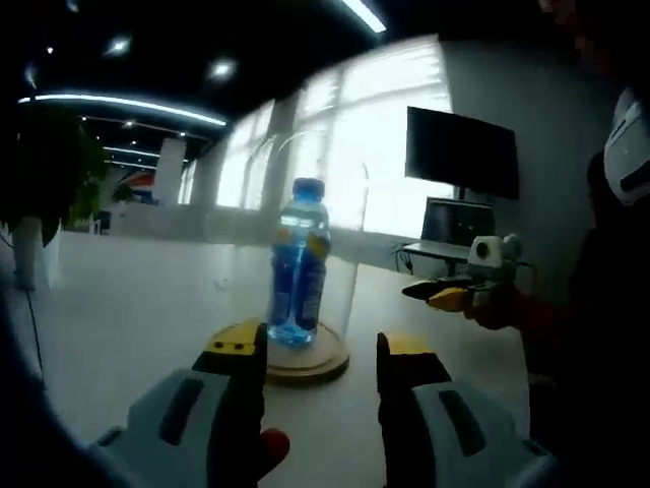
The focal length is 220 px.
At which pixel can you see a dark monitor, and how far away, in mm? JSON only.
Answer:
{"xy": [462, 153], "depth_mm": 836}

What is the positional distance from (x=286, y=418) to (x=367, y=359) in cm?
15.6

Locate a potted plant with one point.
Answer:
(41, 178)

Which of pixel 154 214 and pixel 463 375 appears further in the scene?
pixel 154 214

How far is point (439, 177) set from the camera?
2.874 feet

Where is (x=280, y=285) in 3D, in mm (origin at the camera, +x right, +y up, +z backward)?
(-59, -54, -242)

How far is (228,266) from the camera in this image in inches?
25.69

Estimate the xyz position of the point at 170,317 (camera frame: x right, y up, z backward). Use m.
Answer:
(-0.277, -0.135, -0.273)

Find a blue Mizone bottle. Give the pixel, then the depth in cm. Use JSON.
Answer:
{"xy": [298, 266], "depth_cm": 23.8}

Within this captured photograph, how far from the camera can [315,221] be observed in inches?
9.52

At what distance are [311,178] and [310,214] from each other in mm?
41

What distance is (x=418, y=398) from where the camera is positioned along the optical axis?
52 millimetres

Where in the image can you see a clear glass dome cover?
(340, 203)

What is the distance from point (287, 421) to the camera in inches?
5.59

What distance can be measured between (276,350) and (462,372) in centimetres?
26.0

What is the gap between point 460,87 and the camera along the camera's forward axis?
103.9 cm

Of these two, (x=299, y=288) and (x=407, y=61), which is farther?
(x=407, y=61)

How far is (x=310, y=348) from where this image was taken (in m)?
0.252

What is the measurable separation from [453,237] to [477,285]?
0.815 m

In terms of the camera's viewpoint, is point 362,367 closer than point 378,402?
No

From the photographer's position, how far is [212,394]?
0.152 feet
